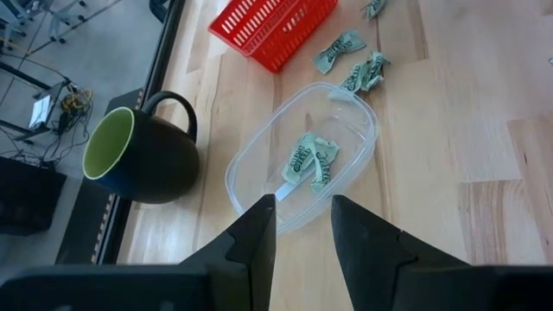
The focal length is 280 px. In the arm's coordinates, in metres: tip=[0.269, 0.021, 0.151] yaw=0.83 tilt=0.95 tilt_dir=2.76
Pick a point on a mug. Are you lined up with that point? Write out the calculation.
Mug: at (141, 158)
Spot straight below the gripper: (373, 263)
Error right in the image ≈ -0.199 m
Error up in the image ≈ 0.102 m
Image right, in the arm's axes = (cos(yaw), sin(yaw)) = (cos(0.83), sin(0.83)) = (0.675, 0.738)
Image up, in the arm's axes = (-sin(yaw), cos(yaw)) = (-0.738, 0.675)
Move = error right × image right + error up × image up = -0.199 × (0.675, 0.738) + 0.102 × (-0.738, 0.675) = (-0.210, -0.078) m
Target = tip + move = (0.269, 0.021) + (-0.210, -0.078) = (0.059, -0.057) m
Length of the move = √((-0.210)² + (-0.078)²) = 0.224 m
Lined up (within 0.02 m)? 0.224 ≥ 0.02, so no
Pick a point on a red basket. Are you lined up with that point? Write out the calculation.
Red basket: at (246, 25)
Spot straight below the gripper: (373, 263)
Error right in the image ≈ -0.117 m
Error up in the image ≈ 0.323 m
Image right, in the arm's axes = (cos(yaw), sin(yaw)) = (cos(0.83), sin(0.83)) = (0.675, 0.738)
Image up, in the arm's axes = (-sin(yaw), cos(yaw)) = (-0.738, 0.675)
Move = error right × image right + error up × image up = -0.117 × (0.675, 0.738) + 0.323 × (-0.738, 0.675) = (-0.317, 0.132) m
Target = tip + move = (0.269, 0.021) + (-0.317, 0.132) = (-0.048, 0.153) m
Length of the move = √((-0.317)² + 0.132²) = 0.343 m
Lined up (within 0.02 m)? 0.343 ≥ 0.02, so no
